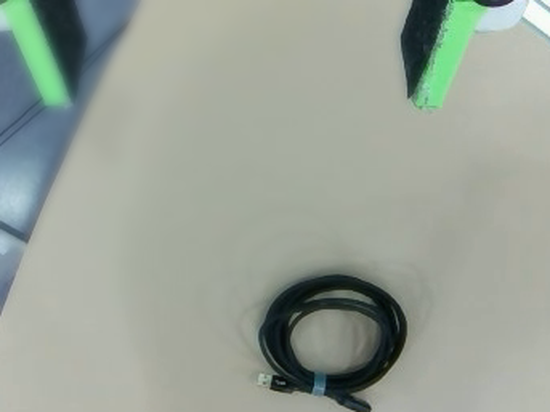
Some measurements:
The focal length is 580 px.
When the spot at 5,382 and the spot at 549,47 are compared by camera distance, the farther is the spot at 5,382.
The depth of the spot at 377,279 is 50.6 cm.
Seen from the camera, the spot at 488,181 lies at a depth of 48.5 cm.
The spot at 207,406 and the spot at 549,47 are 45.8 cm apart.
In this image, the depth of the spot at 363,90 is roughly 46.8 cm.
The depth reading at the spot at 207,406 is 53.6 cm.
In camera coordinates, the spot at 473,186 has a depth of 48.6 cm.
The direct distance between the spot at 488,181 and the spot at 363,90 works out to 13.6 cm.
